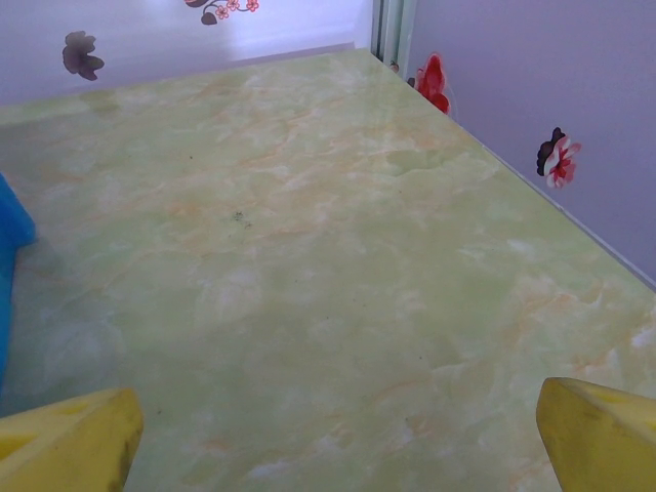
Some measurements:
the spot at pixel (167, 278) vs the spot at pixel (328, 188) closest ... The spot at pixel (167, 278)
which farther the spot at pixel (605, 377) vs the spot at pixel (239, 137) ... The spot at pixel (239, 137)
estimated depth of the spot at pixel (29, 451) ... 6 centimeters
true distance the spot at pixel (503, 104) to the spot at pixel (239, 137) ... 23 centimeters
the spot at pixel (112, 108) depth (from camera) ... 34 centimeters
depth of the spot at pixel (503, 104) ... 35 centimeters
